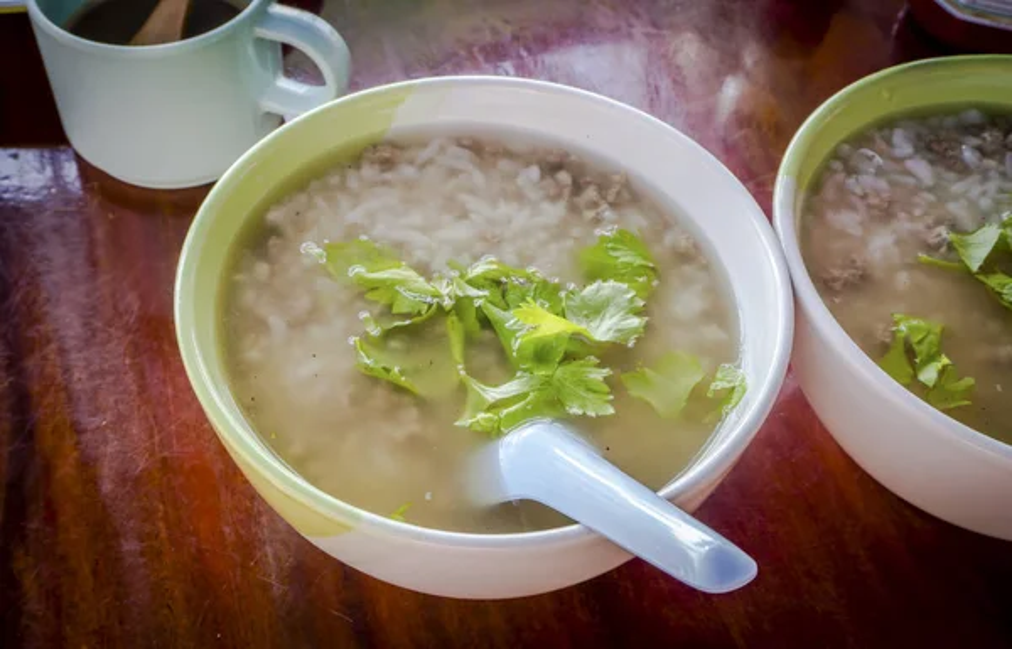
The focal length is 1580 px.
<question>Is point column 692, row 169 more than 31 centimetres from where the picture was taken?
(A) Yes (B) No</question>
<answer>(A)</answer>
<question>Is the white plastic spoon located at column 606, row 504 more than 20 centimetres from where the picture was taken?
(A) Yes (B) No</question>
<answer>(A)</answer>
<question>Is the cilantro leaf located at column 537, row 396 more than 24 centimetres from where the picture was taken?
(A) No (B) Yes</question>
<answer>(B)</answer>
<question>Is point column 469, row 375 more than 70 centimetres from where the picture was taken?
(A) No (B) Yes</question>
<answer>(A)</answer>
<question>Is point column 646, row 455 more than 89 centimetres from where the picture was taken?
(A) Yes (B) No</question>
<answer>(B)</answer>
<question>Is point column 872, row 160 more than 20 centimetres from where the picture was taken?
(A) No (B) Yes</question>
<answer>(B)</answer>
